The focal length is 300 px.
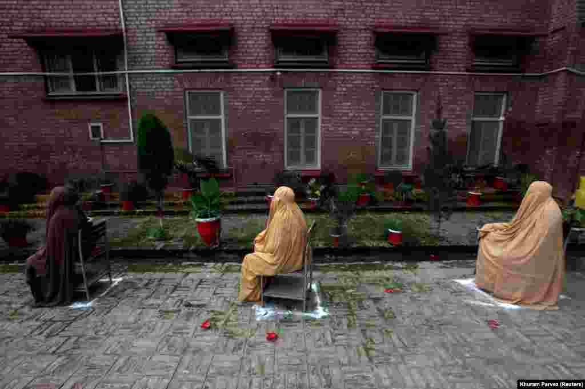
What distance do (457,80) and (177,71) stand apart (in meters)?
8.37

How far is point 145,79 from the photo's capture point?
8.77 metres

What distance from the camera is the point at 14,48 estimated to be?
8.57 m

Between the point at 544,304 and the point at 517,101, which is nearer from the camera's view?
the point at 544,304

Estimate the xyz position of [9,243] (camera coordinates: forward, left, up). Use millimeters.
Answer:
(6141, 5835, -1021)

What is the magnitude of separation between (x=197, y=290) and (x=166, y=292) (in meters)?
0.47

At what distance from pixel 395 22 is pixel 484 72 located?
315 centimetres

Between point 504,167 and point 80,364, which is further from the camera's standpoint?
point 504,167

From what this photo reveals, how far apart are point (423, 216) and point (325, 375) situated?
6.29 meters

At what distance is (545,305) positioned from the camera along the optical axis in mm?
4145

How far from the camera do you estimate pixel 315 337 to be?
357cm

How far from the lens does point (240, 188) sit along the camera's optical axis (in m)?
9.30

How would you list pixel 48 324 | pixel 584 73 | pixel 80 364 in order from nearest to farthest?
1. pixel 80 364
2. pixel 48 324
3. pixel 584 73

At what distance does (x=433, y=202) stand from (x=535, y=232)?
2233mm

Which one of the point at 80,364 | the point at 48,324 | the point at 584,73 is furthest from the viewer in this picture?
the point at 584,73

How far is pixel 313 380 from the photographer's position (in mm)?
2945

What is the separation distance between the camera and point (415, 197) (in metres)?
8.67

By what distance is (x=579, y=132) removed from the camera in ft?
26.6

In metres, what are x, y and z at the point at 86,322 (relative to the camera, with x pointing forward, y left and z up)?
(3.87, 2.68, -1.67)

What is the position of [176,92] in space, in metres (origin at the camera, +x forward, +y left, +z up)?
(8.82, 3.43, 3.04)

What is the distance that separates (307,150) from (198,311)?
631cm

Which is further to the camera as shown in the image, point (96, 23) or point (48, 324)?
point (96, 23)

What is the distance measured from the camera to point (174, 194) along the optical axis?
9.14 metres
